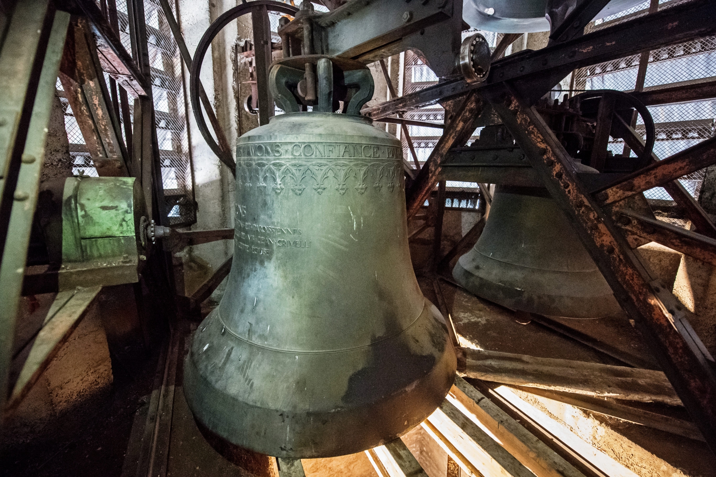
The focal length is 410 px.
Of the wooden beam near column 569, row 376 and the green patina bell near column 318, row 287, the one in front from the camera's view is the green patina bell.
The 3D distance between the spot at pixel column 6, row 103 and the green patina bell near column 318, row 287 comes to 0.93 metres.
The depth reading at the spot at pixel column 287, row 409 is 1.28 metres.
